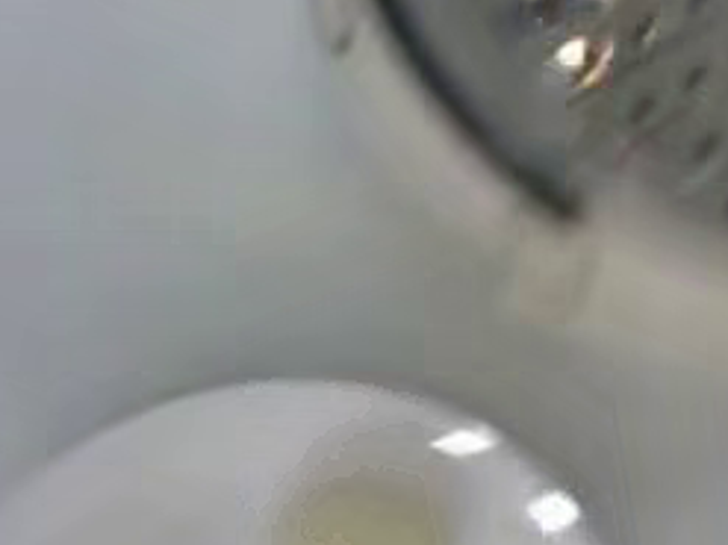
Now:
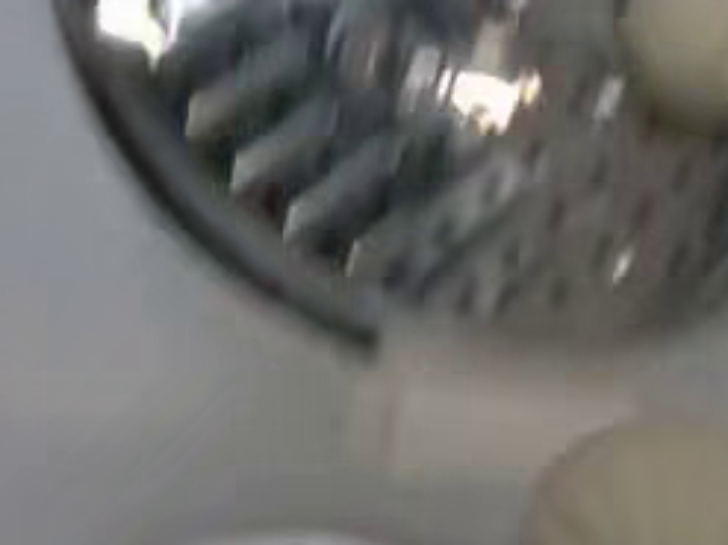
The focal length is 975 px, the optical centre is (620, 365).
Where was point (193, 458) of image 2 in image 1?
[310, 294]
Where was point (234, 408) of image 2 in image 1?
[358, 253]
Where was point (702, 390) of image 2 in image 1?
out of view
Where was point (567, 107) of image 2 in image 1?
out of view
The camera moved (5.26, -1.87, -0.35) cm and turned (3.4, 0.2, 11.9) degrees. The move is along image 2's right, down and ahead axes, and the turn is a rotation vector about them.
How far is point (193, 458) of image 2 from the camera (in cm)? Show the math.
Same point in image 1: (310, 294)
Lens distortion: small
Corrected for the turn = (310, 294) rotated by (-3.4, -0.2, -11.9) degrees = (304, 417)
Parallax in x = 304 - 193 = 111 px
Pixels from centre = 304 - 620 = -316 px
Depth = (focal length * move right - pixels from centre * move ahead) / parallax = (975 * 5.26 - (-316) * (-0.35)) / 111 = (5128.5 - 110.6) / 111 = 5017.9 / 111 = 45.2 cm
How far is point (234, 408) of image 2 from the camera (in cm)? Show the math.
Same point in image 1: (358, 253)
Lens distortion: small
Corrected for the turn = (358, 253) rotated by (-3.4, -0.2, -11.9) degrees = (344, 367)
Parallax in x = 344 - 234 = 110 px
Pixels from centre = 344 - 620 = -276 px
Depth = (focal length * move right - pixels from centre * move ahead) / parallax = (975 * 5.26 - (-276) * (-0.35)) / 110 = (5128.5 - 96.6) / 110 = 5031.9 / 110 = 45.7 cm
